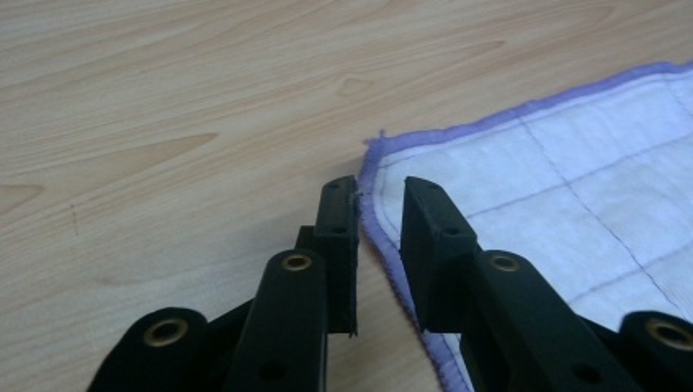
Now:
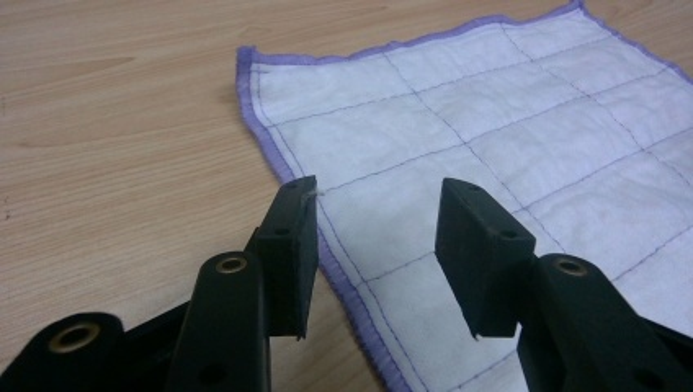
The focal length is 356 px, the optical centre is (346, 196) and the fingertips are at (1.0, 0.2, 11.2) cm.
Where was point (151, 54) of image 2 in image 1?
[236, 127]
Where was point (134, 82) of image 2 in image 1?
[224, 172]
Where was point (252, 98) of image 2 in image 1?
[374, 198]
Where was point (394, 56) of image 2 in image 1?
[535, 124]
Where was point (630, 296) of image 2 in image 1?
out of view
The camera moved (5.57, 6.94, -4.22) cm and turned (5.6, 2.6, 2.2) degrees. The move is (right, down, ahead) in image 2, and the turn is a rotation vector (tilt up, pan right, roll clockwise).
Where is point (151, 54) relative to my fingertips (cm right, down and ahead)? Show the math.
Match in image 1: (236, 127)
Lens distortion: small
With the camera's turn undone = (236, 127) rotated by (-5.6, -2.6, -2.2) degrees = (218, 166)
Disparity in y = 166 - 54 = 112 px
Pixels from centre = 166 - 196 = -30 px
Depth = (focal length * move down - pixels from centre * move ahead) / disparity = (356 * 6.94 - (-30) * (-4.22)) / 112 = (2470.64 - 126.6) / 112 = 2344.04 / 112 = 20.9 cm
Right of the camera ~ -11.6 cm
Down from the camera ~ -8.4 cm
Offset = (right, down, depth) - fingertips = (-11.6, -8.4, 20.9) - (1.0, 0.2, 11.2) = (-12.6, -8.6, 9.7) cm
Between the fingers? no
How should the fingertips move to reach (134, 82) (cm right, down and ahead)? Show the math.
Match in image 1: (224, 172)
Lens distortion: small
With the camera's turn undone = (224, 172) rotated by (-5.6, -2.6, -2.2) degrees = (206, 212)
Disparity in y = 212 - 82 = 130 px
Pixels from centre = 212 - 196 = 16 px
Depth = (focal length * move down - pixels from centre * move ahead) / disparity = (356 * 6.94 - 16 * (-4.22)) / 130 = (2470.64 - (-67.52)) / 130 = 2538.16 / 130 = 19.5 cm
Right of the camera = (x - centre x) * depth / focal length = (134 - 346) * 19.5 / 356 = -11.6 cm
Down from the camera = (y - centre y) * depth / focal length = (82 - 196) * 19.5 / 356 = -6.2 cm
Offset = (right, down, depth) - fingertips = (-11.6, -6.2, 19.5) - (1.0, 0.2, 11.2) = (-12.6, -6.4, 8.3) cm
Between the fingers? no
